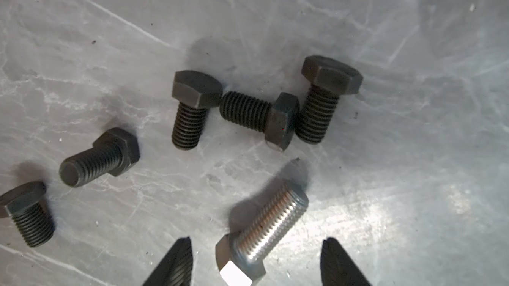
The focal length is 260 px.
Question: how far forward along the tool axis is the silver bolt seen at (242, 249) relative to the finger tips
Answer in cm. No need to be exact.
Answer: 2 cm

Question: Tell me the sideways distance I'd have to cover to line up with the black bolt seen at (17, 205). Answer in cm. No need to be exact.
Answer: 13 cm left

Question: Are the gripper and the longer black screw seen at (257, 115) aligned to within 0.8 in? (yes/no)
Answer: no

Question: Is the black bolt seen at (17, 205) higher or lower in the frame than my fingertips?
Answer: higher

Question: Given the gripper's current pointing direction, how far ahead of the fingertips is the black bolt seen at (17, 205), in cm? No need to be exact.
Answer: 4 cm

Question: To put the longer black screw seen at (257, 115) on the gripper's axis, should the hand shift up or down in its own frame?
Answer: up

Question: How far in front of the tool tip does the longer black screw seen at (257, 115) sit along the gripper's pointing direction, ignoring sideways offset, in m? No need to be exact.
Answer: 0.04 m

